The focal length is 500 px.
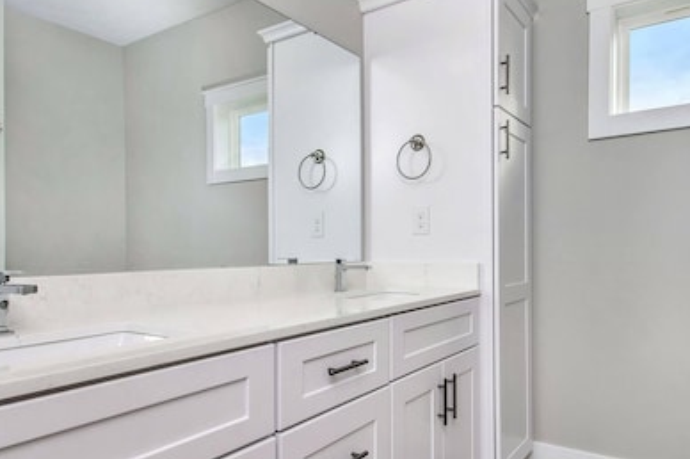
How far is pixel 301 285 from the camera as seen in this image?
201 centimetres

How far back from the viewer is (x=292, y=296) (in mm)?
1900

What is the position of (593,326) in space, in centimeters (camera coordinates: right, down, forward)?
(110, 43, 213)

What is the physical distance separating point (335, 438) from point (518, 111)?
5.20 ft

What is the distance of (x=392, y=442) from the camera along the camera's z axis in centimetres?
140

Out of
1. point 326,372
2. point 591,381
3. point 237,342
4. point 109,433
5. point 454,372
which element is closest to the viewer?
point 109,433

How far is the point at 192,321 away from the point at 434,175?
1.21 meters

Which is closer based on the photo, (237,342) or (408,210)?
(237,342)

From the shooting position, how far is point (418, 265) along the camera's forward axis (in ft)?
6.82

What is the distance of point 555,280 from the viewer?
2.22m

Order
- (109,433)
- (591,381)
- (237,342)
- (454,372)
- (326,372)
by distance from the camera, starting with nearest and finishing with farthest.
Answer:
1. (109,433)
2. (237,342)
3. (326,372)
4. (454,372)
5. (591,381)

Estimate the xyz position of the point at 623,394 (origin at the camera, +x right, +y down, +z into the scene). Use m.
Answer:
(1.20, 0.71, 2.05)

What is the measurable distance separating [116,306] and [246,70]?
91cm

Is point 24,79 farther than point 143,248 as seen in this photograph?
No

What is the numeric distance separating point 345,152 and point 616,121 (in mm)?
1172

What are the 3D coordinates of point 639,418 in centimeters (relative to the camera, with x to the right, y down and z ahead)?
(125, 80, 201)

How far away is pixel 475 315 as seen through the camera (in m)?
1.90

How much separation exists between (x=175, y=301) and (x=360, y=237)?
94 centimetres

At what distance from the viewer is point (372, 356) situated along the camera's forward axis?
1.34 metres

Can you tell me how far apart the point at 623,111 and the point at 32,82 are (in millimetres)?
2139

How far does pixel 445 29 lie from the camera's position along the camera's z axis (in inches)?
80.5

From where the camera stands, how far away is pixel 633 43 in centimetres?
213

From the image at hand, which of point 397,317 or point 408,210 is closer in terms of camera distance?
point 397,317
